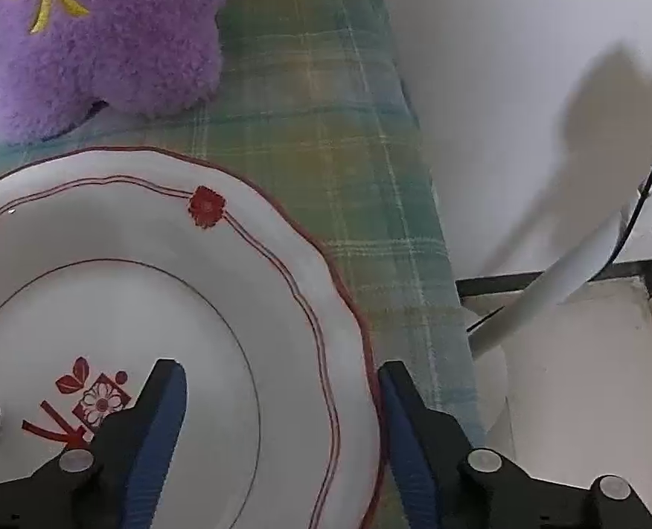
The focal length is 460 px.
**How far away does point (484,18) sit from the point where this was shot?**
12.9 inches

**Report the depth value at point (4,36).**
5.4 inches

**So how far away from us is point (540,91) in this picture?**
16.1 inches

**Need depth of point (554,335) from the camera.**
36.4 inches

**how far away is point (484,18) from point (282,44)**
8.4 inches

